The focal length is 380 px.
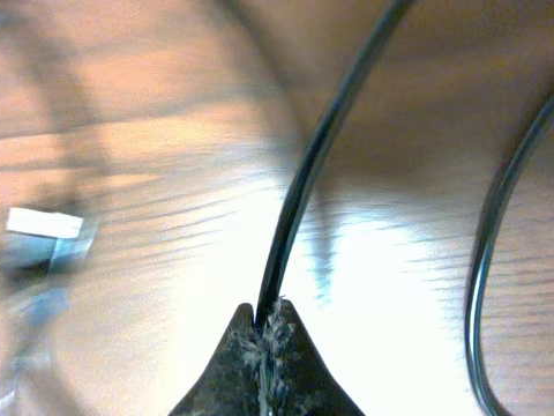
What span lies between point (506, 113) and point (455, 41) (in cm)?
2.7

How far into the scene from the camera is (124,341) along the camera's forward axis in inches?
7.24

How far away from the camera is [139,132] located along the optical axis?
6.08 inches

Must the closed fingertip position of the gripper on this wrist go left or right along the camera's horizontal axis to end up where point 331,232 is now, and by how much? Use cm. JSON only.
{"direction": "right", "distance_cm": 2.6}

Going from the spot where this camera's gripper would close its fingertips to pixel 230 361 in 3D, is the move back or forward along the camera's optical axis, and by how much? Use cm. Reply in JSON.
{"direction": "back", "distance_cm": 2.4}

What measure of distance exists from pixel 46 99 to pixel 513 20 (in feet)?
0.594

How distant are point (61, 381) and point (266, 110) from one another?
0.190m

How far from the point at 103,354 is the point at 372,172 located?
0.162m

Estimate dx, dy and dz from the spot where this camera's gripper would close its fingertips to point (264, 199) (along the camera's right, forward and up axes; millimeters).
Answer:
(1, 51, 38)

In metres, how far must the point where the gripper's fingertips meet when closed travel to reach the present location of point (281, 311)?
0.010

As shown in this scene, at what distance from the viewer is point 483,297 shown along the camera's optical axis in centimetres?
13.3

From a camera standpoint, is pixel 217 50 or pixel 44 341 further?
pixel 44 341

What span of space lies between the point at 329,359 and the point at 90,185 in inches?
5.12

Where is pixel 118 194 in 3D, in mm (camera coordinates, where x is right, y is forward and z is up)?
(-71, 165, 6)

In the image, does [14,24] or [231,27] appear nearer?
[231,27]

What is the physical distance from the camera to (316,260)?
146mm

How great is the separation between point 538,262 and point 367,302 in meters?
0.057

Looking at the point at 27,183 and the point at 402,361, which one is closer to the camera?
the point at 402,361

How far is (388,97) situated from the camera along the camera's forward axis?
126 mm

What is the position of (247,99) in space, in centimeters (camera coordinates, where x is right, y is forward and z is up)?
(-1.1, 13.9, 4.0)

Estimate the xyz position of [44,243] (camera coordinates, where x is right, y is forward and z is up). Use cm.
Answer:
(-11.9, 18.4, -1.8)

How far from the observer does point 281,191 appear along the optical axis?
144mm

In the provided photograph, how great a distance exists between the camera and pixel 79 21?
15.0cm

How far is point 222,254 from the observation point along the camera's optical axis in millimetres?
157

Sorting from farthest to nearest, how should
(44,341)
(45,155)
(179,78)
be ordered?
(44,341) → (45,155) → (179,78)

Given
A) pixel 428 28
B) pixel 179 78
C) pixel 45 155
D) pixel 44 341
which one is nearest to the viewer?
pixel 428 28

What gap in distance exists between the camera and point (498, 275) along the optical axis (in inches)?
5.11
